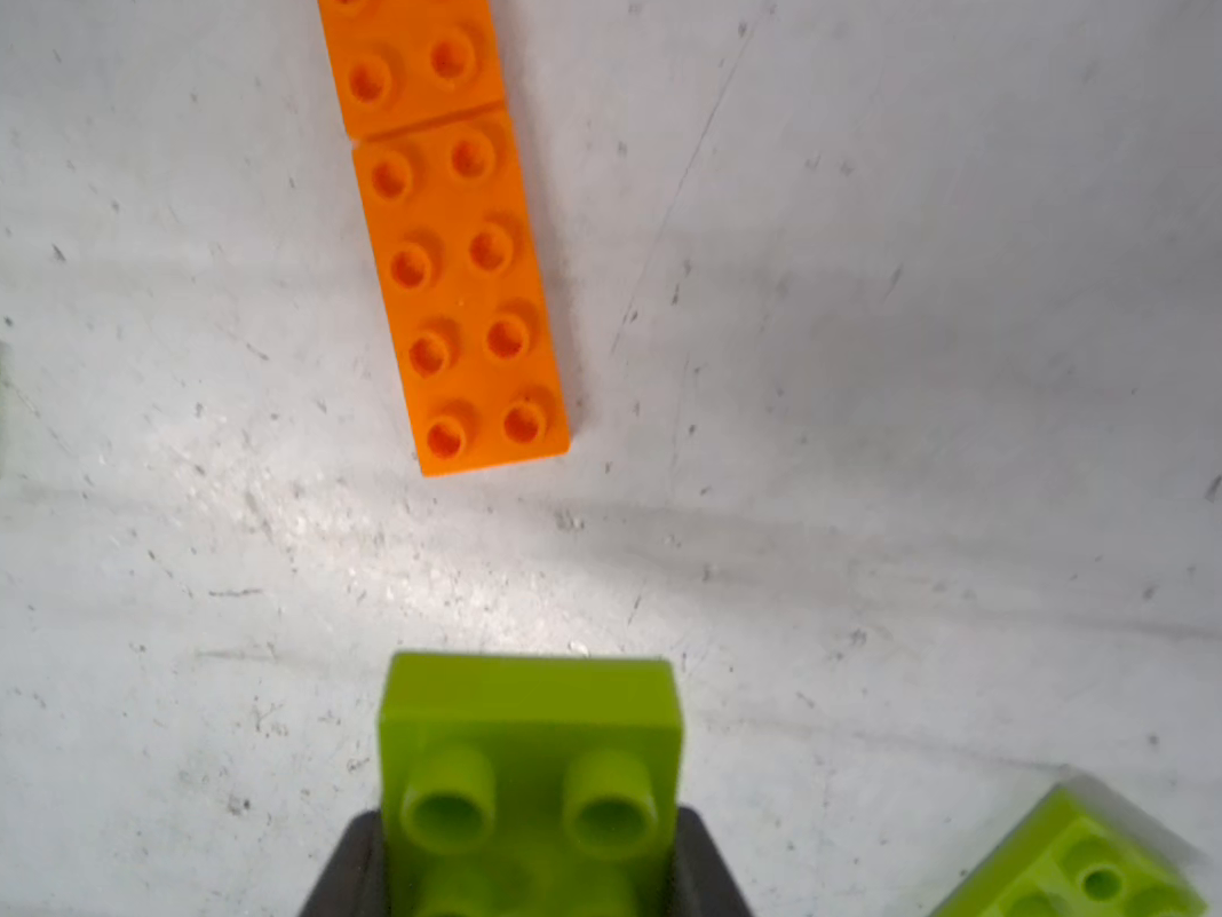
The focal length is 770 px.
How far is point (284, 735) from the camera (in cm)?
18.7
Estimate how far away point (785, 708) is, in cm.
16.8
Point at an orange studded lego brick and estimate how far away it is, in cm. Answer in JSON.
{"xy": [436, 179], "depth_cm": 14.6}
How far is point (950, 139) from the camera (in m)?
0.14
